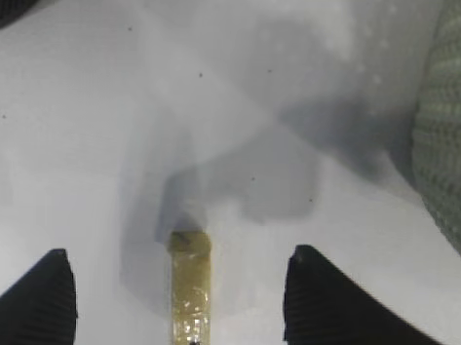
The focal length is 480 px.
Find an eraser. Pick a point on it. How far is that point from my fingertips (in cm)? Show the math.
Where the fingertips would meet: at (176, 261), depth ≈ 12.1 cm
Eraser: at (191, 296), depth ≈ 13.5 cm
Forward = object depth - fingertip depth = 13.5 - 12.1 = 1.4 cm
Right of the fingertips ≈ 0.4 cm
Down from the fingertips ≈ 1.3 cm
Distance = sqrt(forward^2 + right^2 + down^2) = sqrt(1.4^2 + 0.4^2 + 1.3^2) = 2.0 cm
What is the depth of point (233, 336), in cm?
15.9
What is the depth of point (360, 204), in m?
0.15
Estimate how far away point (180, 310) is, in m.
0.14
